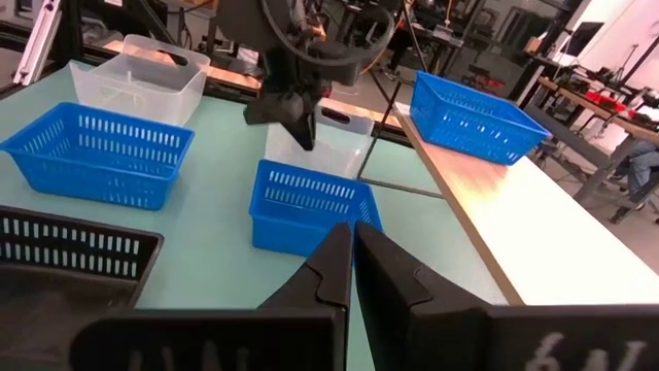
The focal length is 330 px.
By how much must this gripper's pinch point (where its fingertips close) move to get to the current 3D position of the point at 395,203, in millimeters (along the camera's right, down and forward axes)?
(98, 13, 439)

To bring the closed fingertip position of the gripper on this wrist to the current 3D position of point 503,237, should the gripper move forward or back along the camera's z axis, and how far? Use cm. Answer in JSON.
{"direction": "forward", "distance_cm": 17.4}

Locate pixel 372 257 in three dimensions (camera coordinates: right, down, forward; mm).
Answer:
(11, 18, 83)

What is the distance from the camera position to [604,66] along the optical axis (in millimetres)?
3304

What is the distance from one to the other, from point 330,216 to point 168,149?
232 mm

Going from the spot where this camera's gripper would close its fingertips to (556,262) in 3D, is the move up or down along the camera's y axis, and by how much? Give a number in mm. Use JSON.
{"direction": "down", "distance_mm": 46}

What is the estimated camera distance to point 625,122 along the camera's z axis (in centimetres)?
274.8

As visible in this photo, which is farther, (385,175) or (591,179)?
(591,179)

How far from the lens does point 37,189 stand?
348mm

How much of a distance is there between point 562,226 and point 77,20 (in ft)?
2.58

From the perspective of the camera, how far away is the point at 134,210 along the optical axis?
0.37 meters

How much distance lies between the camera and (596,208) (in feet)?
9.06

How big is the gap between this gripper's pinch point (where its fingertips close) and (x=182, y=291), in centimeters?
26.2

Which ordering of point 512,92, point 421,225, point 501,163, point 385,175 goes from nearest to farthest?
point 501,163 < point 421,225 < point 385,175 < point 512,92

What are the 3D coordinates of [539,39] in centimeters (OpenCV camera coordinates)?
(223.5, -153.6, 353.8)

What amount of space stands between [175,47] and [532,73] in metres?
4.04

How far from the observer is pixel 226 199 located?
1.416 ft

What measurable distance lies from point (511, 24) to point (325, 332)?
4387 millimetres

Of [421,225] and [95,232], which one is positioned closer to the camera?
[95,232]

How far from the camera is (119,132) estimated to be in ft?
1.39

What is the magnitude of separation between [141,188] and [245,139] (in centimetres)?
23.6

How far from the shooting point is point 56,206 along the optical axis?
1.124ft

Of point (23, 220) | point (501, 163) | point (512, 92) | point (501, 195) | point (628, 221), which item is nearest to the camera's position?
point (23, 220)

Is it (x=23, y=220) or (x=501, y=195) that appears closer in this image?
(x=23, y=220)

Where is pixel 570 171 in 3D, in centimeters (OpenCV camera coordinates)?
(230.9, -12.0, 317.5)

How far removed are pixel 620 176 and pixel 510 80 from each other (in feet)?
4.72

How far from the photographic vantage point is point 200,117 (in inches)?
22.84
